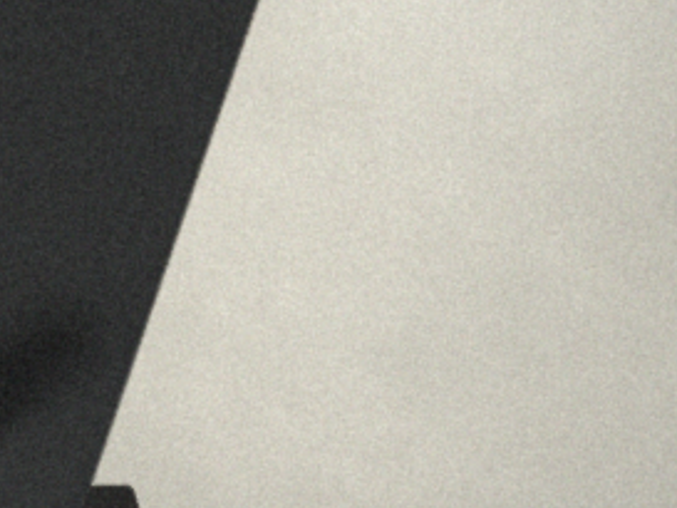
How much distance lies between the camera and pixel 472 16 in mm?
392

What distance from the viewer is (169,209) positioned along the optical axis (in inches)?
63.76

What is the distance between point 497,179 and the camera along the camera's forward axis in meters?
0.421

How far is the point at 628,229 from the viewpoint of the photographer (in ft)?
1.317

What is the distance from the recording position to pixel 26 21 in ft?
5.159
